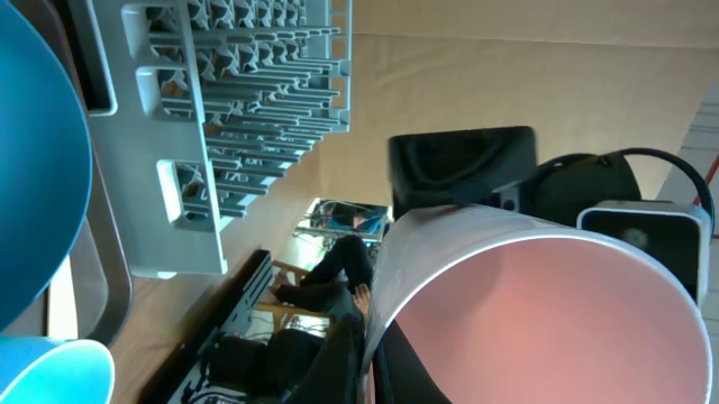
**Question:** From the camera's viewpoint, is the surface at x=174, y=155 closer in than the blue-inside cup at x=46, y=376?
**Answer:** no

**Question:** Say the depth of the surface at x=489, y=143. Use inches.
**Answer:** 5.9 inches

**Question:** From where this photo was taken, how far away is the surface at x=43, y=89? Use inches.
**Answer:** 8.4 inches

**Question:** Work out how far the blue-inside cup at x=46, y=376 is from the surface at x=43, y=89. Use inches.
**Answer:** 6.7 inches

